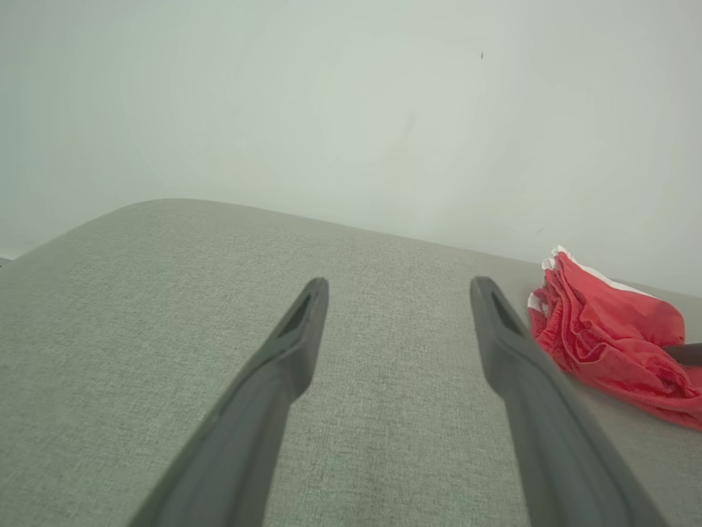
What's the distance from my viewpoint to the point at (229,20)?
Approximately 20.8in
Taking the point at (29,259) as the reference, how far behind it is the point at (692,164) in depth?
Approximately 6.3in
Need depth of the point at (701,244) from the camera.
Approximately 22.0in
